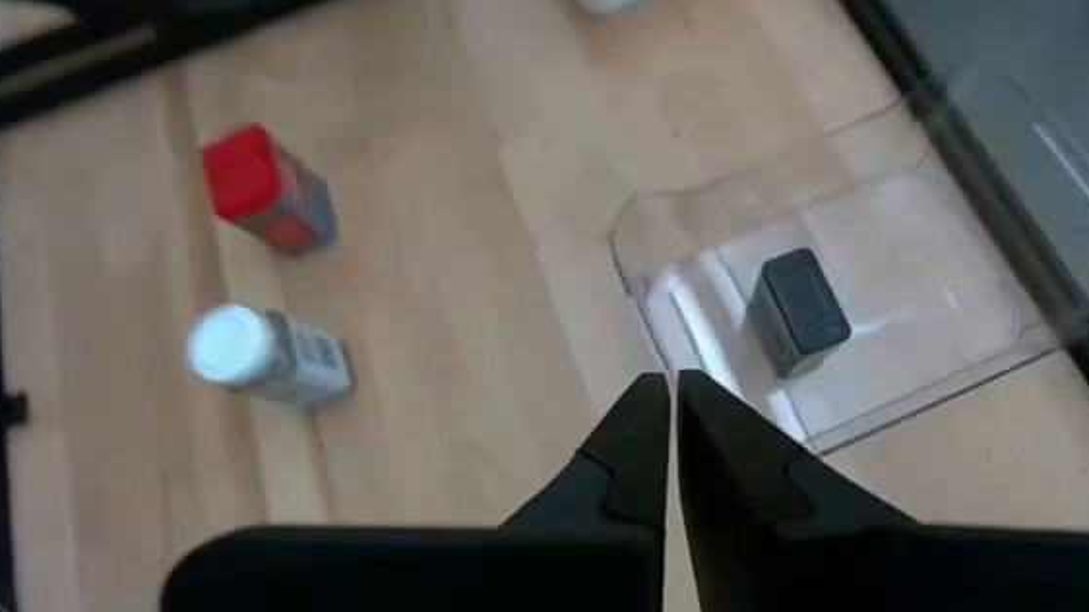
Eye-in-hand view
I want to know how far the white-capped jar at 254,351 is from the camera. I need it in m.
0.351 m
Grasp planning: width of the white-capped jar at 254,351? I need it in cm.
5.1 cm
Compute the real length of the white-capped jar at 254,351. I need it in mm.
105 mm
